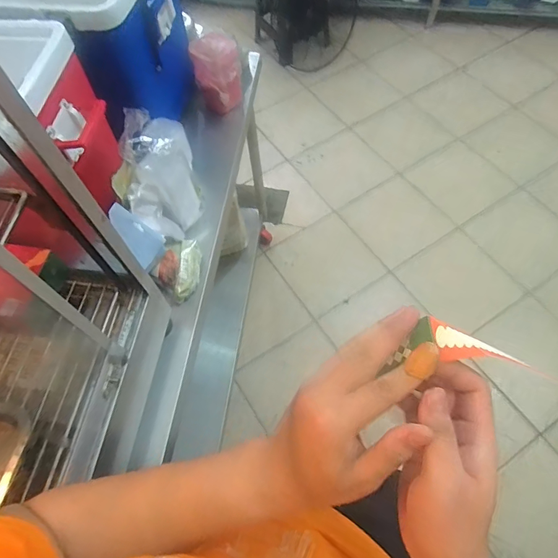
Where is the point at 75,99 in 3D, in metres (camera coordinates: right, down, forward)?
(-0.347, -0.306, 0.690)

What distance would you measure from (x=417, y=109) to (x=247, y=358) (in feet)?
5.635

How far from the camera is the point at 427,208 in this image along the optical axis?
1828mm

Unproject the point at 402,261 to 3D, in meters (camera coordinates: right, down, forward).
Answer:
(0.524, -0.075, 1.715)

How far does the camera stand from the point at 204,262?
83.9 centimetres

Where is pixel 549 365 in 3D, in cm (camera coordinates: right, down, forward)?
(97.4, 31.3, 145.5)

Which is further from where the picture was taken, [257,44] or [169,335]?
[257,44]

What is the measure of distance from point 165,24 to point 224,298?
0.880 m

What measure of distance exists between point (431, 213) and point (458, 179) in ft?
0.925

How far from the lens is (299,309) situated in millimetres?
1692

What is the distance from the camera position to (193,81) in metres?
1.024

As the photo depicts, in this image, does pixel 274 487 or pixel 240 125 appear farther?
pixel 240 125

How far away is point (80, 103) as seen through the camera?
2.298ft

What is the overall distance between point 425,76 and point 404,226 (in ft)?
3.553

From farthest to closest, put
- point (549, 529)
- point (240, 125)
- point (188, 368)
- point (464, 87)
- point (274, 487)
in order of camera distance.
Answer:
point (464, 87), point (549, 529), point (240, 125), point (188, 368), point (274, 487)

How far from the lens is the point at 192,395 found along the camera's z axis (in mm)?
1360

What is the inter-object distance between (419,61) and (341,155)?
0.813 metres

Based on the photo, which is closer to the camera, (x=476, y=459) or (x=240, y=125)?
(x=476, y=459)

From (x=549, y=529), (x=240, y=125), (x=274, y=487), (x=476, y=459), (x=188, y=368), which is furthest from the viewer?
(x=549, y=529)

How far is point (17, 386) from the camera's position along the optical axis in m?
0.569

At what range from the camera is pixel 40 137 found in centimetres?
39.0

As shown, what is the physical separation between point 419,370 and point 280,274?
1.522 meters

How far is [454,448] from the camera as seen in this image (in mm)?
264
